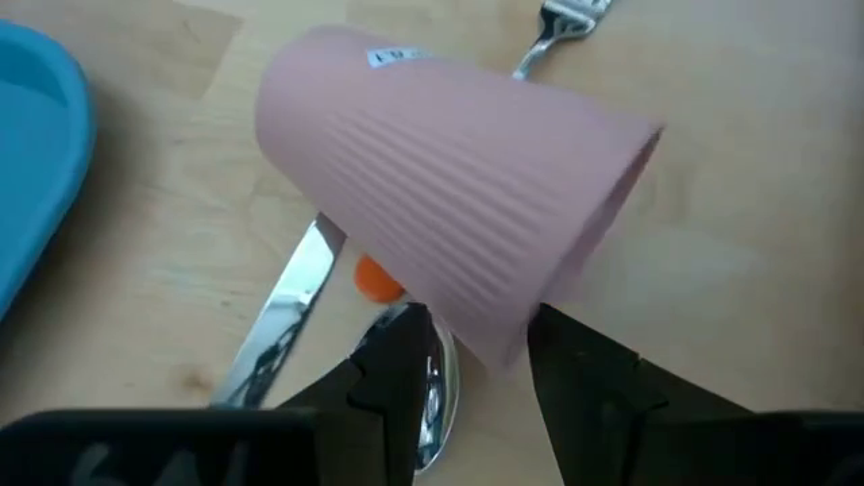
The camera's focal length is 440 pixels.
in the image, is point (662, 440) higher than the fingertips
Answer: no
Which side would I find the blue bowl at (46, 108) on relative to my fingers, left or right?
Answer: left
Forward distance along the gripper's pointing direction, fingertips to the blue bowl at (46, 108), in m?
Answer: 0.127
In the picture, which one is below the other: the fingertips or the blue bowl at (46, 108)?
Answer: the fingertips
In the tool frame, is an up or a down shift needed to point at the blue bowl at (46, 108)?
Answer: up
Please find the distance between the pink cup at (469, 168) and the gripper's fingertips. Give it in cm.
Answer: 3.7
